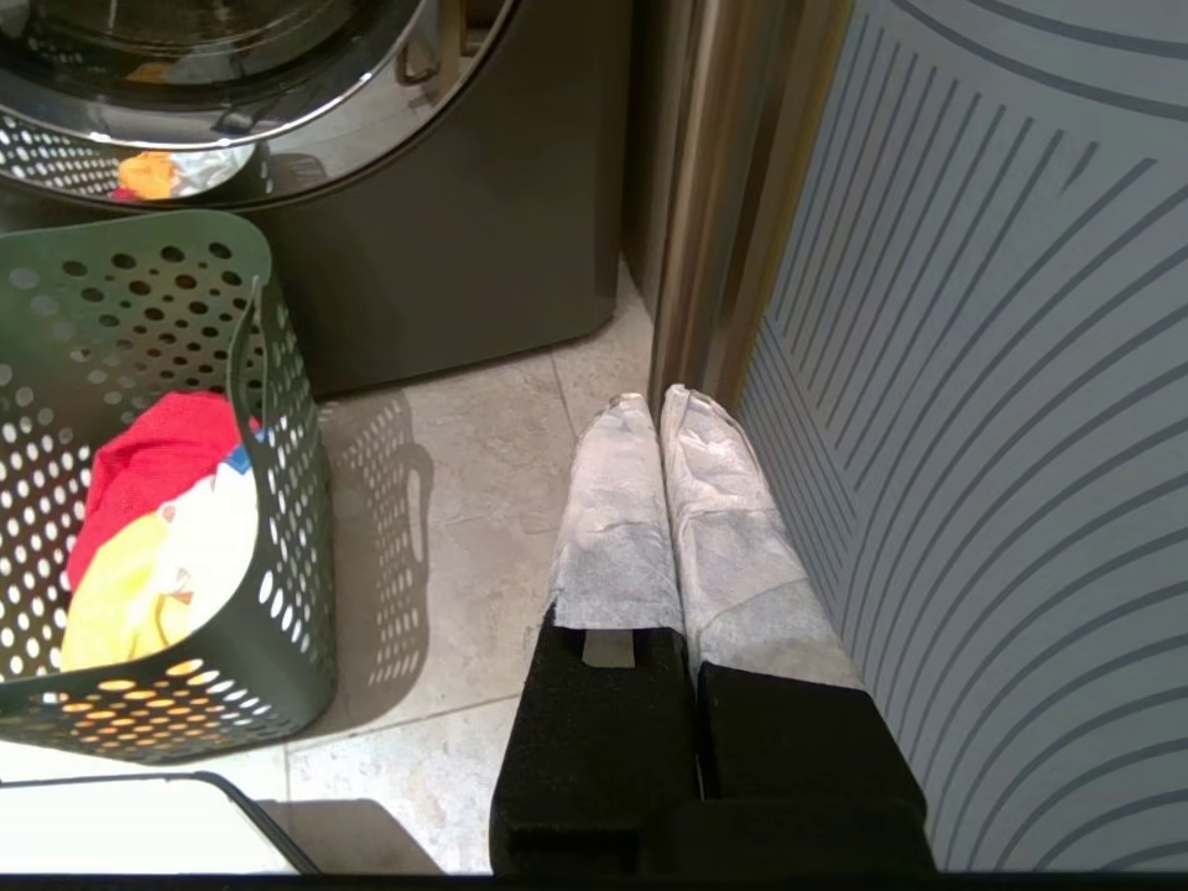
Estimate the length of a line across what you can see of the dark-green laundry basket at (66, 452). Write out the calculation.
Actual size ≈ 39.9 cm
Opposite edges: (66, 227), (66, 750)
Apparent size = 750 − 227 = 523 px
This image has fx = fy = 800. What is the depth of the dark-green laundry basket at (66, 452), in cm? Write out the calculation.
Distance = focal length × actual size / apparent size = 800 × 39.9 / 523 = 61.0 cm
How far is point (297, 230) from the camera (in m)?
0.699
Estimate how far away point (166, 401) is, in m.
0.770
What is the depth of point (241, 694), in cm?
56.3
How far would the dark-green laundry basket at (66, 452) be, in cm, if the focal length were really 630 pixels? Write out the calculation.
Distance = focal length × actual size / apparent size = 630 × 39.9 / 523 = 48.1 cm
